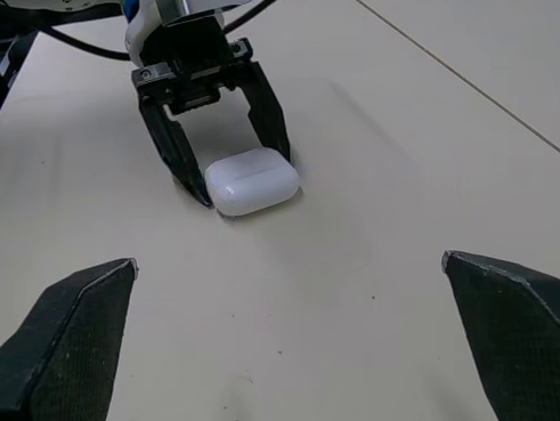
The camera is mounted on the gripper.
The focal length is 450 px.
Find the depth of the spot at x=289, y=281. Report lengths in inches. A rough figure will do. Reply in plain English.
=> Roughly 9 inches from the viewpoint.
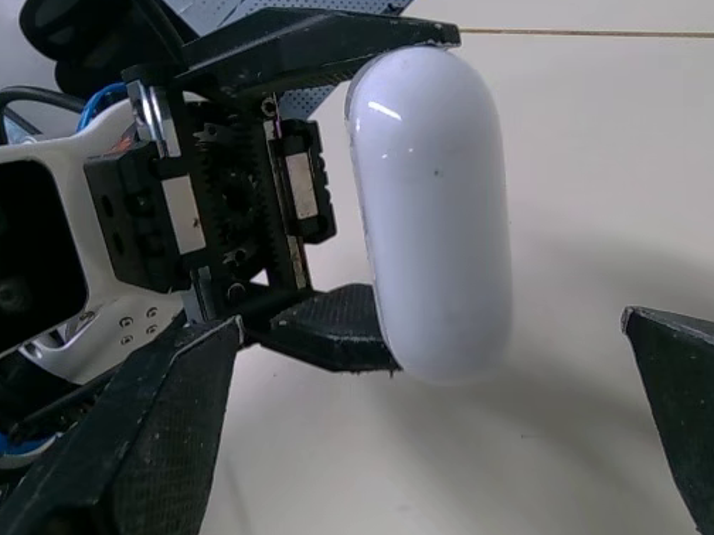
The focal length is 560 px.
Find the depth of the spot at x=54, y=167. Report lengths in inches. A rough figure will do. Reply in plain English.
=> Roughly 6 inches from the viewpoint.
